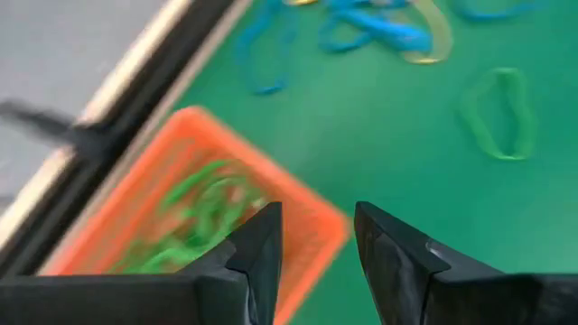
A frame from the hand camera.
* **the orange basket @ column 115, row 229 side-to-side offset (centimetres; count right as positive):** -11.6
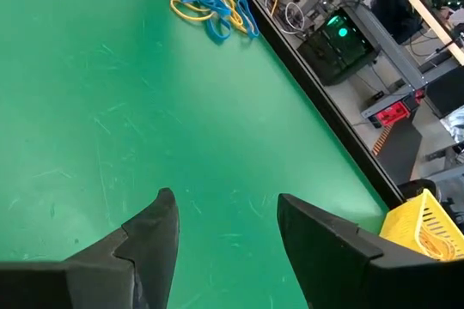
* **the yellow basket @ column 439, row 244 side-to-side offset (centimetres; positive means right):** 28.1
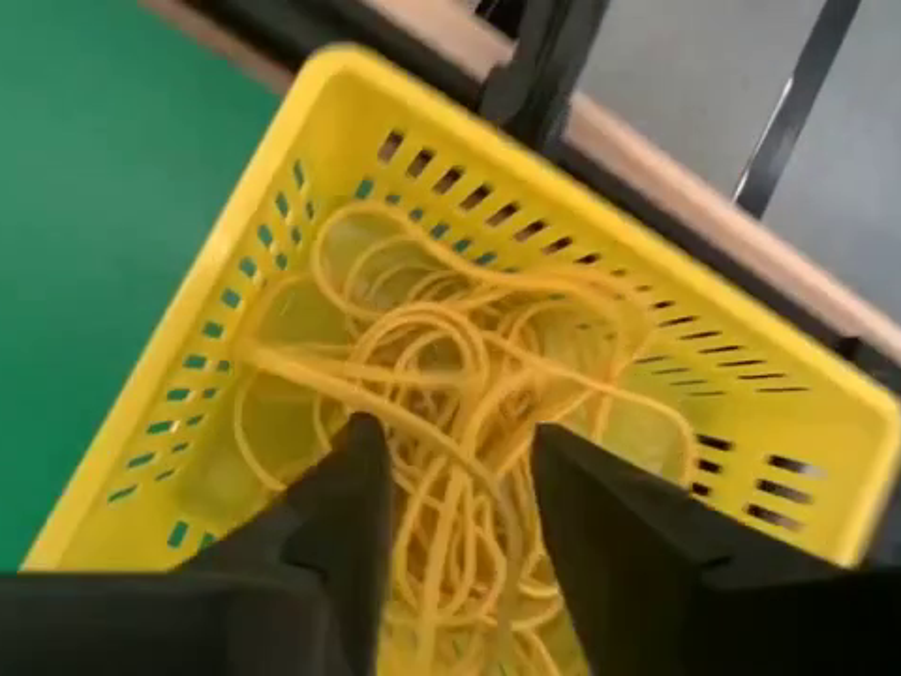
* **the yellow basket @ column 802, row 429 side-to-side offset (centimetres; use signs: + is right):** 8.8
